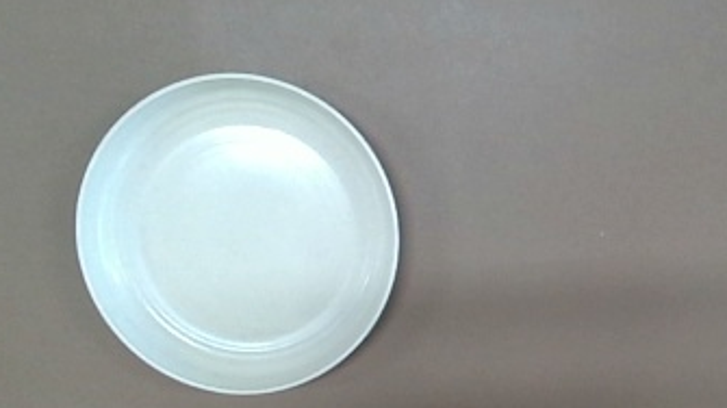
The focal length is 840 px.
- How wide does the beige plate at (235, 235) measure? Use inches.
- 7.8 in
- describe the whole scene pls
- A single off-white round plate or shallow bowl sits left of center, seen from above, with nothing in it. The rest of the view is a bare taupe surface with some soft shading toward the lower right.
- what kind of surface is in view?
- It's a plain, smooth-looking brownish-grey surface.
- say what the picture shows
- A round, pale, empty dish with a raised rim sits on a plain grey-brown surface.
